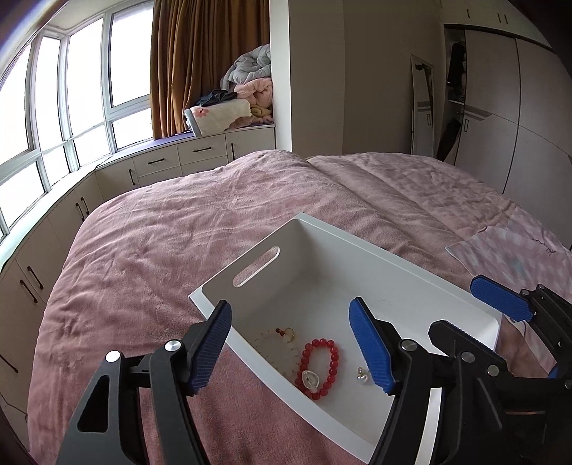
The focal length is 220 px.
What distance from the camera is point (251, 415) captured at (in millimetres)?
192

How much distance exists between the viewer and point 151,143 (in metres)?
1.378

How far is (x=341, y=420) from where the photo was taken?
184 mm

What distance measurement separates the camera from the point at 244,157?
0.712m

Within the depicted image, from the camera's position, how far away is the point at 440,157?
189.9 cm

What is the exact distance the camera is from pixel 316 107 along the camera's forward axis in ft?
3.879

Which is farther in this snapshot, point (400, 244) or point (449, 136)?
point (449, 136)

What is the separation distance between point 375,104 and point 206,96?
1305mm

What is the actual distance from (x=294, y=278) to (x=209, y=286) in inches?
5.70

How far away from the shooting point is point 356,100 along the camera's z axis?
1.313m

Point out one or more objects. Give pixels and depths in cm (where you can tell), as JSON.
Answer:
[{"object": "small silver charm", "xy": [363, 375], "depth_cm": 21.8}, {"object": "pale bead bracelet", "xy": [277, 345]}, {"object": "red bead bracelet", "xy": [320, 368]}, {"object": "white tray", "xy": [411, 267], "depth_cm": 20.7}]

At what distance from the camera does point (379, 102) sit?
4.480 ft

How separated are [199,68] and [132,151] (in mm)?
919

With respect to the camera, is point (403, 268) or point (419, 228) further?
point (419, 228)

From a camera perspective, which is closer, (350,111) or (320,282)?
(320,282)

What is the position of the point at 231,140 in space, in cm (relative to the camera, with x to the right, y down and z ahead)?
(-41.5, -77.5, 142.7)

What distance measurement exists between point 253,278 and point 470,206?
777mm

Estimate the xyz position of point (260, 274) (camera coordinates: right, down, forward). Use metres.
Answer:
(-0.037, 0.038, 0.295)
